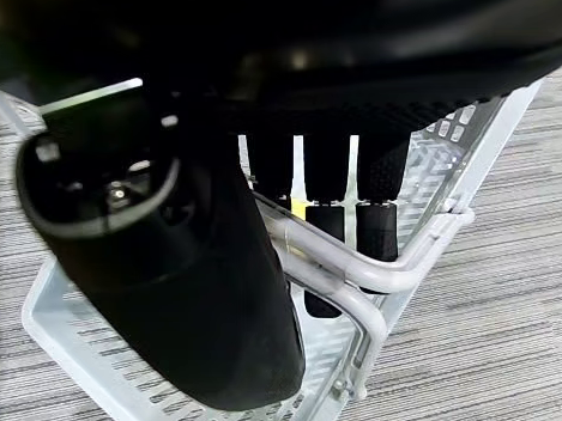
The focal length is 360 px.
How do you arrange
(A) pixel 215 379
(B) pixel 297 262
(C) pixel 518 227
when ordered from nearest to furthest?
(A) pixel 215 379, (B) pixel 297 262, (C) pixel 518 227

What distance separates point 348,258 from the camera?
106mm

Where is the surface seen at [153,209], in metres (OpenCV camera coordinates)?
(-0.017, 0.000, 0.050)

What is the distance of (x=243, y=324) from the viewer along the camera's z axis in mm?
69

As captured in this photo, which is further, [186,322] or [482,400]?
[482,400]

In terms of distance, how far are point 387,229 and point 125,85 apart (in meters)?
0.095

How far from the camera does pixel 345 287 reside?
0.107 meters

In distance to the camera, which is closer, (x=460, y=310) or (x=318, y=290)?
(x=318, y=290)

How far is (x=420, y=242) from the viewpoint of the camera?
14.5 centimetres

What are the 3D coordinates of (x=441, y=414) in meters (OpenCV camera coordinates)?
(0.263, 0.335, 0.548)

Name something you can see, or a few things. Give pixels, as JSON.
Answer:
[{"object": "basket handle", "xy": [332, 272]}]

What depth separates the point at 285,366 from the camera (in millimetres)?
86

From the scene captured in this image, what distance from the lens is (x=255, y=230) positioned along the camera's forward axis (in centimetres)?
6.8

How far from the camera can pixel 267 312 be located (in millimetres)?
73

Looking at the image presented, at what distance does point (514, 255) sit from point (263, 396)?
74.0cm

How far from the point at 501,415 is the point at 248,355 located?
67.9 cm

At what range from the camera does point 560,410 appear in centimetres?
55.5

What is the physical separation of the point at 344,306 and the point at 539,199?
0.799 meters
